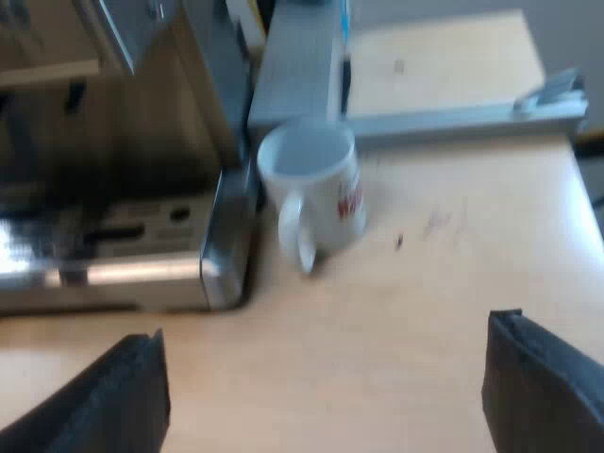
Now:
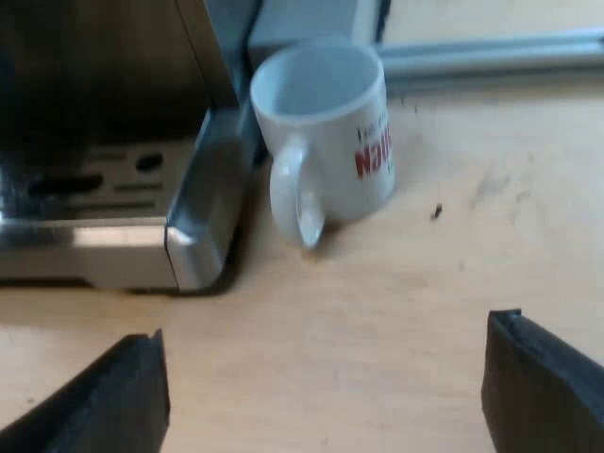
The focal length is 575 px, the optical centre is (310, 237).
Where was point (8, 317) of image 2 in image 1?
[68, 340]
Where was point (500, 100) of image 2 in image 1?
[441, 156]
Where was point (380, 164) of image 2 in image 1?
[355, 208]
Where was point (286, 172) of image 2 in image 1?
[289, 218]
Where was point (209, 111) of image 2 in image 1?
[221, 174]
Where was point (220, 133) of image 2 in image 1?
[231, 190]
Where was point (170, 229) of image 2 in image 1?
[203, 263]
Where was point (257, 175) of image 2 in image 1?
[259, 219]
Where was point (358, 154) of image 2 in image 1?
[340, 202]
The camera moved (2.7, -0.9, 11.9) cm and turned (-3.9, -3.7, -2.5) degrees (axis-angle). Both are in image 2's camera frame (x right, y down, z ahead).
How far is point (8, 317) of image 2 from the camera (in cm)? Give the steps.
Same point in image 1: (68, 340)
Lens distortion: small
Without the rotation = (68, 340) rotated by (3.9, 3.7, 2.5) degrees = (109, 289)
Parallax in x = 109 - 8 = 101 px
Pixels from centre = 109 - 310 = -201 px
Depth = (focal length * move right - pixels from centre * move ahead) / parallax = (575 * 2.7 - (-201) * 11.9) / 101 = (1552.5 - (-2391.9)) / 101 = 3944.4 / 101 = 39.1 cm
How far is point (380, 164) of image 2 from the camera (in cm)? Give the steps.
Same point in image 1: (355, 208)
Lens distortion: small
Without the rotation = (355, 208) rotated by (3.9, 3.7, 2.5) degrees = (395, 171)
Parallax in x = 395 - 380 = 15 px
Pixels from centre = 395 - 310 = 85 px
Depth = (focal length * move right - pixels from centre * move ahead) / parallax = (575 * 2.7 - 85 * 11.9) / 15 = (1552.5 - 1011.5) / 15 = 541 / 15 = 36.1 cm
